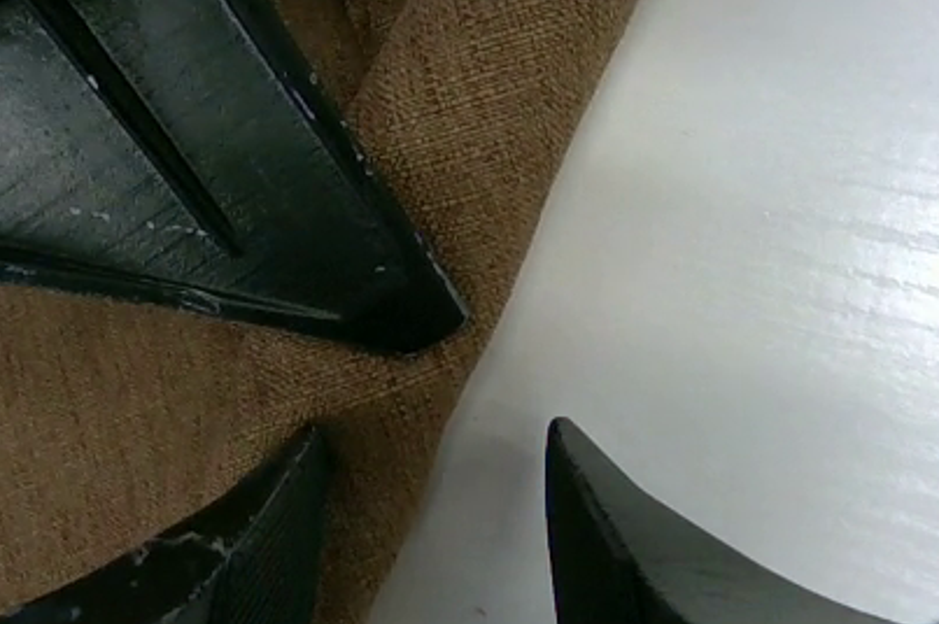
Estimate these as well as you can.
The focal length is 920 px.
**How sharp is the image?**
Slightly soft, low resolution

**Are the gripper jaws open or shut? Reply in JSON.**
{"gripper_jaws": "open"}

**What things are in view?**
A brown cloth, a black object with raised ridges, a shiny white surface and two dark gripper fingers are in view.

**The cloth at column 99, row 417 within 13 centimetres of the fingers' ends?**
yep

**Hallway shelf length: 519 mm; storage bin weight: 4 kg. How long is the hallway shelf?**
The hallway shelf is 519 mm long.

